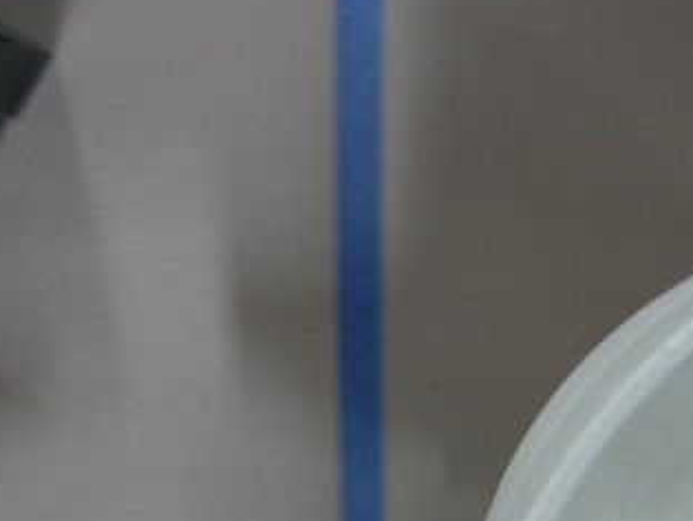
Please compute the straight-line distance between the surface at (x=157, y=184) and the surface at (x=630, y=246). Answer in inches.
4.0 in.
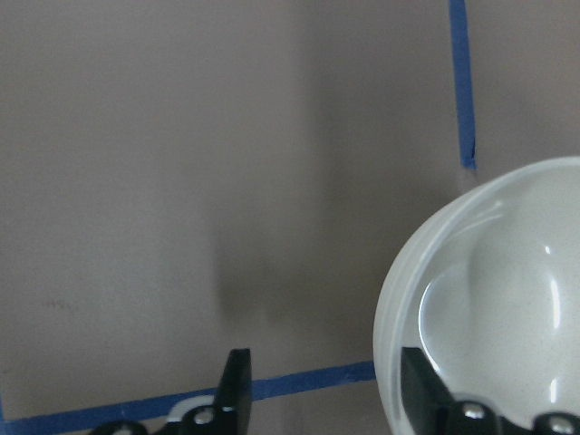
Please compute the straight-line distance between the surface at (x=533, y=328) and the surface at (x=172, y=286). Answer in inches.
7.6 in.
